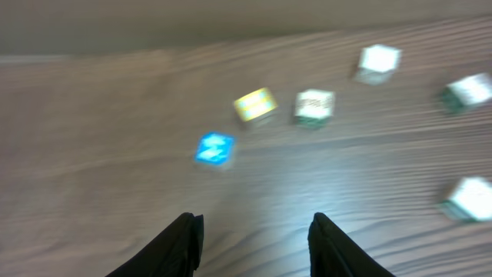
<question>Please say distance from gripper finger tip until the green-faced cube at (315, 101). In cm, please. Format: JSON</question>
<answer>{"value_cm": 20.9}</answer>
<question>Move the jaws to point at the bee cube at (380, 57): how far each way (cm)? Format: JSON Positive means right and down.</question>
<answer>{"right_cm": 15.6, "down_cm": -3.0}</answer>
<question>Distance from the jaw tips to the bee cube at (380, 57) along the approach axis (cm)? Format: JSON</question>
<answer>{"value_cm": 23.3}</answer>
